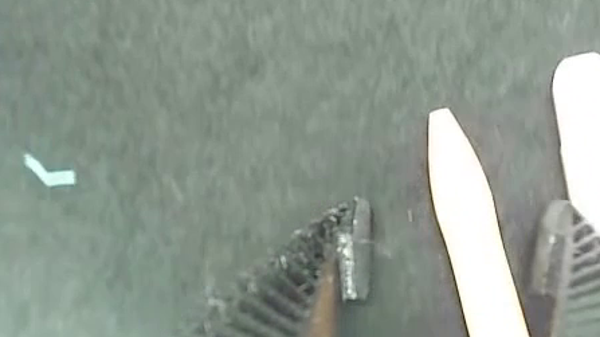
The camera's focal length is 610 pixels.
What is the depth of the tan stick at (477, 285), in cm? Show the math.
Physical span ≈ 1.0 cm
Edge pixels: (458, 291), (511, 277)
Span in the image = √((511 - 458)² + (291 - 277)²) = 55 px
Depth = focal length · physical span / span in the image = 610 · 1.0 / 55 = 11.1 cm
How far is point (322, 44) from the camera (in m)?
0.11
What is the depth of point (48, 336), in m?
0.11
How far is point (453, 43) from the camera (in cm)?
11.5
